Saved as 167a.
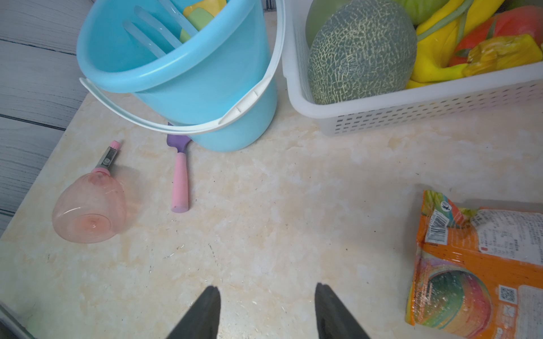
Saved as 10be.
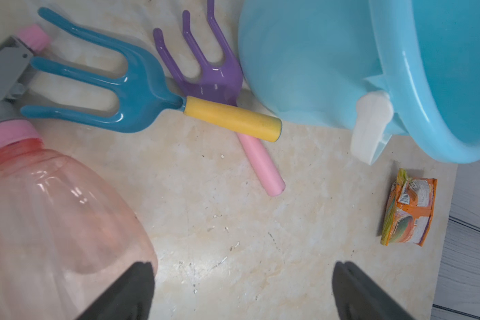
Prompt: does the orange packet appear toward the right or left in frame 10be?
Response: right

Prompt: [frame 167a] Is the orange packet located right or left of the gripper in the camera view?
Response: right

